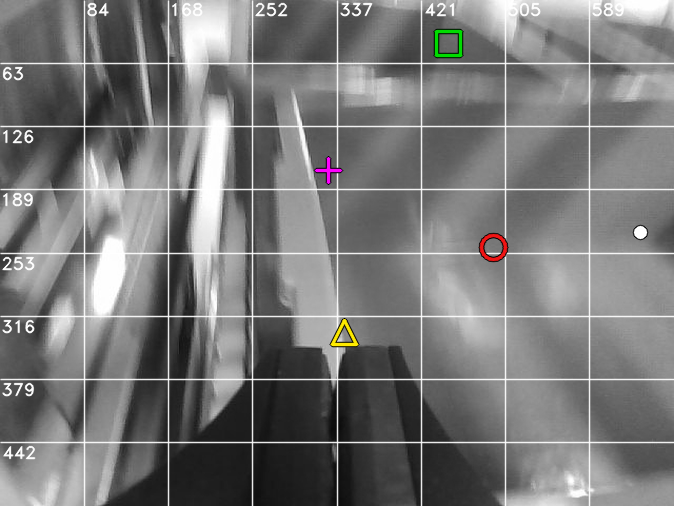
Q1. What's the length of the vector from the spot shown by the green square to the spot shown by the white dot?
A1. Approximately 39.2 cm.

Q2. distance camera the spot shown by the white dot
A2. Approximately 53.3 cm.

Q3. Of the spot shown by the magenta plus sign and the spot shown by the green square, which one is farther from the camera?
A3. The spot shown by the green square.

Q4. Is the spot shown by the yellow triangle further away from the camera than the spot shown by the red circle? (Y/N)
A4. N.

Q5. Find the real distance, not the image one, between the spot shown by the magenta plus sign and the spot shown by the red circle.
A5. Approximately 19.0 cm.

